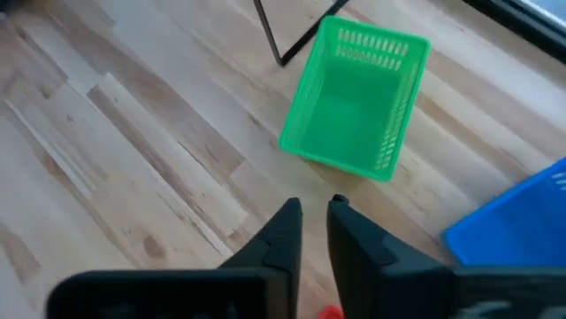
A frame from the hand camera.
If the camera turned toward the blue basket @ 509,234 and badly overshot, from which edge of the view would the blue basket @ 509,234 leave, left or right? left
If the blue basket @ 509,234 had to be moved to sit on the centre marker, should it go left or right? left
